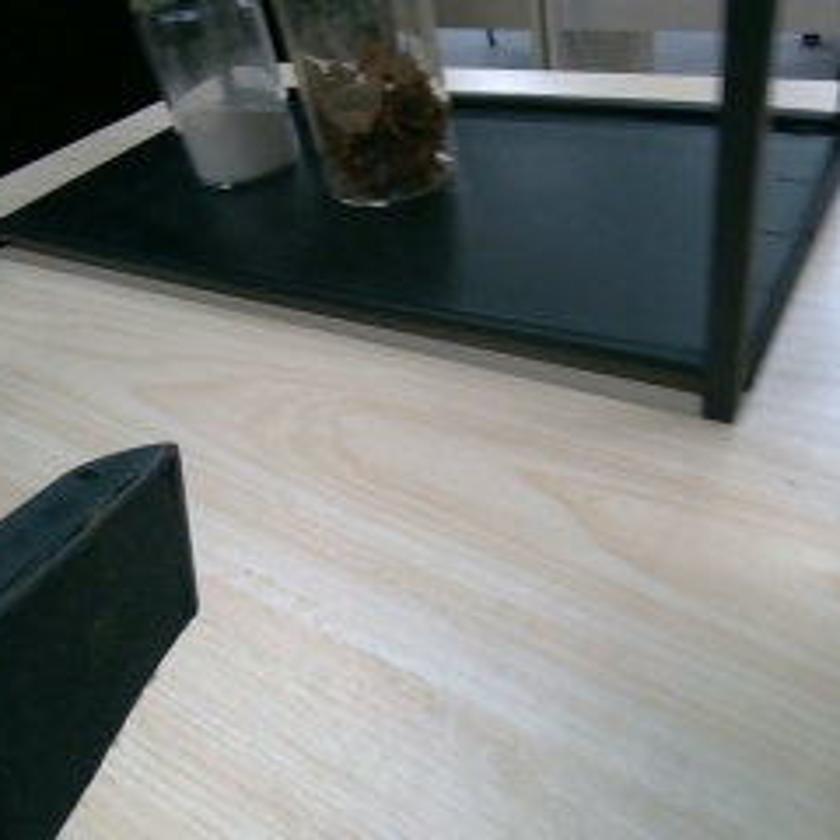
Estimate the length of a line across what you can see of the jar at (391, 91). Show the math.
Physical size ≈ 6.2 cm
Edges: (305, 109), (442, 81)
Size in the image = √((442 − 305)² + (109 − 81)²) = 140 px
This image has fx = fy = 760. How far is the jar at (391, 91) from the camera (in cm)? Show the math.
Depth = focal length × physical size / size in the image = 760 × 6.2 / 140 = 33.7 cm
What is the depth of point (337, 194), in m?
0.363
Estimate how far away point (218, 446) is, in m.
0.252
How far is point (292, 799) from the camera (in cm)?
16.0
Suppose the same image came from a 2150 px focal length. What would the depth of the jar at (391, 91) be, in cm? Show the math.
Depth = focal length × physical size / size in the image = 2150 × 6.2 / 140 = 95.2 cm
